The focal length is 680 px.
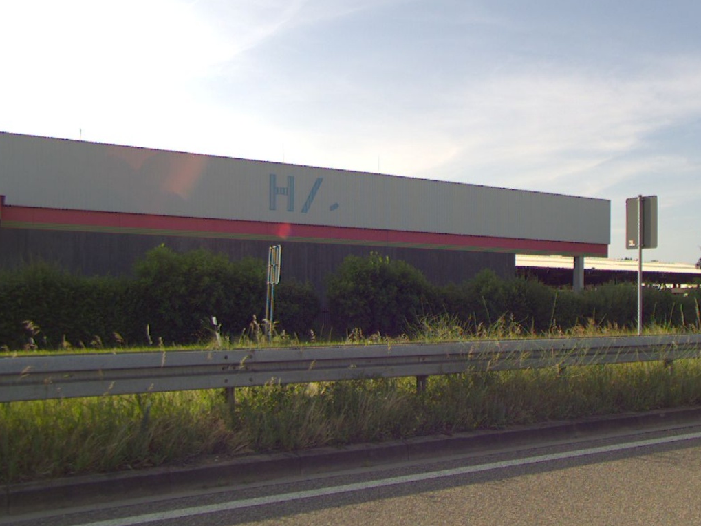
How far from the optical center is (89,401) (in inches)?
217

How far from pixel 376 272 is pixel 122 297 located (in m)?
11.3

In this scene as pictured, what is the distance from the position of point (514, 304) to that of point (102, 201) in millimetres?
22264

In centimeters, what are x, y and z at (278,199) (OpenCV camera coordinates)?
(-418, -361, 4052)

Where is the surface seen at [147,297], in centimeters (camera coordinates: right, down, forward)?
(-804, 134, 2745)

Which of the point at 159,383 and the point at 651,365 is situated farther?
the point at 651,365

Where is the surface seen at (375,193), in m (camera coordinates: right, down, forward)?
(1.63, -4.29, 43.50)

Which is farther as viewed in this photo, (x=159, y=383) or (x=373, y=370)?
(x=373, y=370)

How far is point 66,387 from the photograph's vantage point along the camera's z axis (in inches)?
205

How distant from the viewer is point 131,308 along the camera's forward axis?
27.2 m

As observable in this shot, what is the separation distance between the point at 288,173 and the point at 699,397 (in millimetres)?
34546

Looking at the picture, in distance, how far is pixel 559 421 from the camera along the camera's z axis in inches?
264

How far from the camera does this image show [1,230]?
34.0 m

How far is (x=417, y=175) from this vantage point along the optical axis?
148 feet

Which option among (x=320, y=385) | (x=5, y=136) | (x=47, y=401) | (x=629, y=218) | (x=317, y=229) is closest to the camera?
(x=47, y=401)

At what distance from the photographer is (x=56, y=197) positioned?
35.0 metres

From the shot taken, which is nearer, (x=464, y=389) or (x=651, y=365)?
(x=464, y=389)

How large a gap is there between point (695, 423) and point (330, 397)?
4.08 metres

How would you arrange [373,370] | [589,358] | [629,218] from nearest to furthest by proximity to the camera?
[373,370] < [589,358] < [629,218]

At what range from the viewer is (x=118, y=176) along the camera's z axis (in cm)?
3645

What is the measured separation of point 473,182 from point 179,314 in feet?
84.7

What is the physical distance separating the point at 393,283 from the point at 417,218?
517 inches

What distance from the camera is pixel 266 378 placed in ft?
18.4
